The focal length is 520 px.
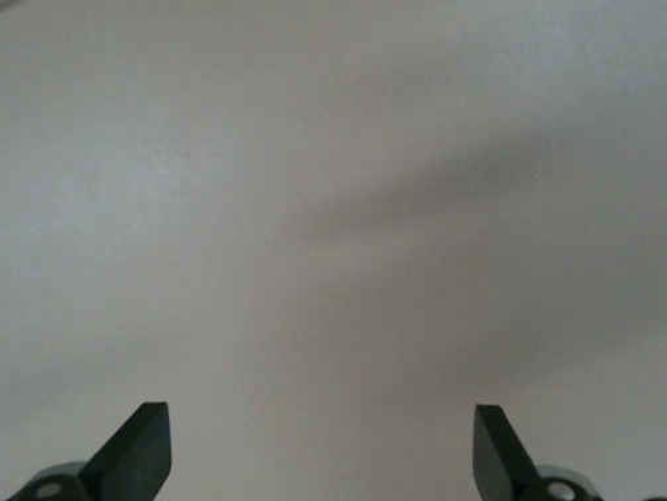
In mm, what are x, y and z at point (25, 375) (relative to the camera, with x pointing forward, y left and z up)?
(426, 248, -101)

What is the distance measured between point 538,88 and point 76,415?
46.0cm

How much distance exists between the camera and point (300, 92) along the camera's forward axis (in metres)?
0.389

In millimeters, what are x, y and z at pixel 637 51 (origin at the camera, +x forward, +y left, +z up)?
(396, -242, 159)

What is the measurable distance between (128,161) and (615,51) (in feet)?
1.278

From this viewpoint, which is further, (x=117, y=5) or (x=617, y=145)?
(x=617, y=145)

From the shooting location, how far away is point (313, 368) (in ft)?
1.431

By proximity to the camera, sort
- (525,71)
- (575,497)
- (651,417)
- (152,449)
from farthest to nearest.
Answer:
(651,417) → (525,71) → (152,449) → (575,497)

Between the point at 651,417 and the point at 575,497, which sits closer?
the point at 575,497

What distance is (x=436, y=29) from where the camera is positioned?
38.5 centimetres

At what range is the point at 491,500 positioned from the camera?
0.130 meters

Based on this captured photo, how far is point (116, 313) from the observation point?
1.374 ft

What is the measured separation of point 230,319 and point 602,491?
38.7 cm

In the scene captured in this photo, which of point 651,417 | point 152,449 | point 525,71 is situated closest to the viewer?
point 152,449

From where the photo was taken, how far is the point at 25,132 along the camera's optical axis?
1.266 ft

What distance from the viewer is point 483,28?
0.386 m

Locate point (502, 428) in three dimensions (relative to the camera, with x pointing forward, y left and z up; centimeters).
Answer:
(13.3, -4.4, -4.6)

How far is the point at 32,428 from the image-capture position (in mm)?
437

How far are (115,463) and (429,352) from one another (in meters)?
0.347

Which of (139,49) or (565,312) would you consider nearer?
(139,49)

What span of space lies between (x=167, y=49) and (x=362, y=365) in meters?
0.291

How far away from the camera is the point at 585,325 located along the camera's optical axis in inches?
17.52

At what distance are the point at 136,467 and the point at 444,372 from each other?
0.349 metres
